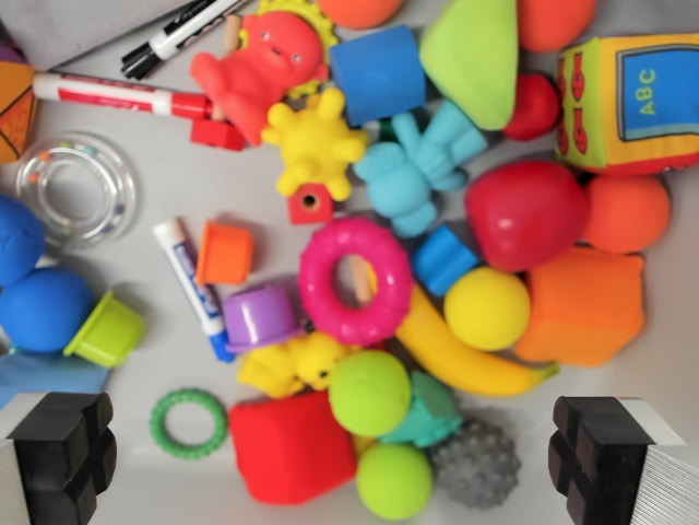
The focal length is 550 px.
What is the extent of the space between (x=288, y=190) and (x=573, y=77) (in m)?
0.20

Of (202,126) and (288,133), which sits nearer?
(288,133)

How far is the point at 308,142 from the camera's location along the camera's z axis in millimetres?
354

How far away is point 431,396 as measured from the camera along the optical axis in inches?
16.64

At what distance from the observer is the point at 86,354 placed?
1.361 ft

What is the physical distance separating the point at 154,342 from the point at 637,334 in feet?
1.23

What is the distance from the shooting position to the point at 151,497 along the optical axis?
0.47m

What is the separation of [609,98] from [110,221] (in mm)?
358

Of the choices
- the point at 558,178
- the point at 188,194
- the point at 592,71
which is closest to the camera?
the point at 592,71

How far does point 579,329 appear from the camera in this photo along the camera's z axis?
1.330 feet

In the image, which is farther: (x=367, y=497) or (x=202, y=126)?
(x=367, y=497)

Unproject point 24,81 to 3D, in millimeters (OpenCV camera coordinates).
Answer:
(-230, -126, 385)

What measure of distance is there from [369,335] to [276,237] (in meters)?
0.11

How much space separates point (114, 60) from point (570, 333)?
0.38 metres

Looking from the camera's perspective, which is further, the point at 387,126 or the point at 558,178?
the point at 387,126

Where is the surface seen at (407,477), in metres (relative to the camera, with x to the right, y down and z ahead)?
(0.039, 0.166, 0.434)

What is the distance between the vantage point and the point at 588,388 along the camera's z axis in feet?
1.53

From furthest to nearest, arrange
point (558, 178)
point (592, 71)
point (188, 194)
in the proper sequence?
point (188, 194) → point (558, 178) → point (592, 71)

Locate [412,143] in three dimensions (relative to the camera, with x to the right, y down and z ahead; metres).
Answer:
(0.037, -0.083, 0.381)

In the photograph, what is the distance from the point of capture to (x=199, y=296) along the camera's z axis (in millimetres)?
418

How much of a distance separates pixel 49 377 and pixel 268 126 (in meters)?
0.25

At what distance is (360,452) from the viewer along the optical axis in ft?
1.52

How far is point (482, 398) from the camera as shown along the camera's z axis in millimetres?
470
